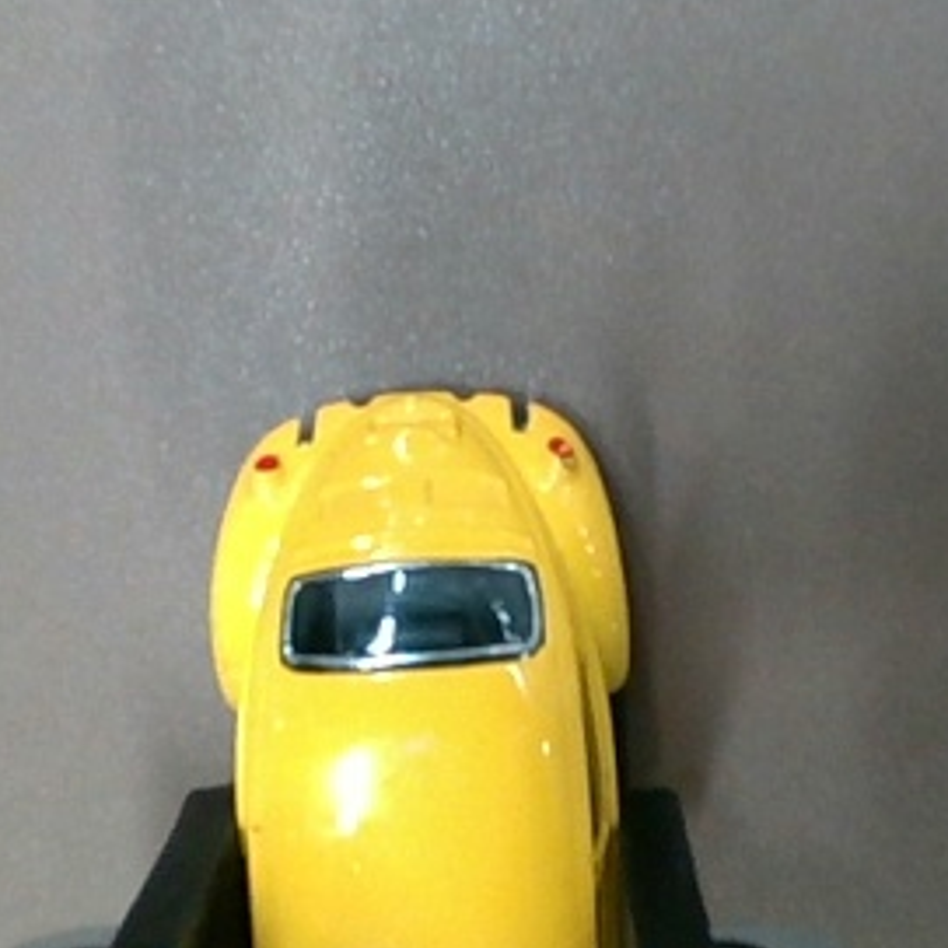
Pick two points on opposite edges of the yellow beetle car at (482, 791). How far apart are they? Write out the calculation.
Physical span ~ 3.7 cm
Opposite edges: (237, 794), (615, 790)
Span in the image = sqrt((615 - 237)**2 + (794 - 790)**2) = 378 px
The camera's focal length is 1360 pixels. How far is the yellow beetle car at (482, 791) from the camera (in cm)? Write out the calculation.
Depth = focal length * physical span / span in the image = 1360 * 3.7 / 378 = 13.3 cm
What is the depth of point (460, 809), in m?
0.125
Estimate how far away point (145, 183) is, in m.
0.165
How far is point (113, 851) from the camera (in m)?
0.171
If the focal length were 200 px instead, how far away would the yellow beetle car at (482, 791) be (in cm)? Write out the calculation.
Depth = focal length * physical span / span in the image = 200 * 3.7 / 378 = 2.0 cm
